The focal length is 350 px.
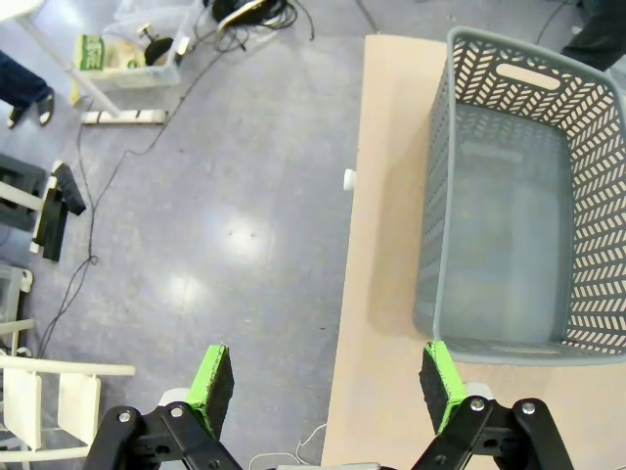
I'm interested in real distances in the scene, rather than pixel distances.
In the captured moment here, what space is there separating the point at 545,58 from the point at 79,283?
5.502ft

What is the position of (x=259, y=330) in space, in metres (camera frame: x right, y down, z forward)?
(-0.193, 0.333, 1.218)

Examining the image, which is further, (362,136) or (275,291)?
(275,291)

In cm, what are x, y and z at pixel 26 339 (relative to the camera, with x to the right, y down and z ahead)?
(-141.1, 50.5, 127.5)

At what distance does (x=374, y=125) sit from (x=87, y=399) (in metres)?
1.326

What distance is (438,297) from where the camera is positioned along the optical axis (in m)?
0.240

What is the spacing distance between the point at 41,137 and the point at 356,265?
6.589ft

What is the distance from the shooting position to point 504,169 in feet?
1.243

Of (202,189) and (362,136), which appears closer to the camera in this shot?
(362,136)

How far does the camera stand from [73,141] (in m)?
1.459

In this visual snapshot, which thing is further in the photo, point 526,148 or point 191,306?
point 191,306

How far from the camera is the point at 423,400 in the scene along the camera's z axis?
0.345 m

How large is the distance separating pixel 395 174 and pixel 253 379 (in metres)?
1.029

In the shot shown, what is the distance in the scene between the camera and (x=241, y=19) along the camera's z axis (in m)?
1.476

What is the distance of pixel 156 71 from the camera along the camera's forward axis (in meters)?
1.349

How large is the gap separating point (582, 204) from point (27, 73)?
239.9 centimetres

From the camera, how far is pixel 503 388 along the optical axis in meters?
0.339

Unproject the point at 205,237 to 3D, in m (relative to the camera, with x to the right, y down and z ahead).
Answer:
(-0.408, 0.004, 1.298)

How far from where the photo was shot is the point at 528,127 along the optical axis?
1.269 feet

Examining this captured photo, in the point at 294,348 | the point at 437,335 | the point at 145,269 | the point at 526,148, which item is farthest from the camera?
the point at 145,269

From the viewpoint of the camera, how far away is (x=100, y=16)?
169.8 cm

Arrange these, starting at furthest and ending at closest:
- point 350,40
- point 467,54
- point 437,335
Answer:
point 350,40, point 467,54, point 437,335

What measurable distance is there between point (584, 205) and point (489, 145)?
0.143 meters
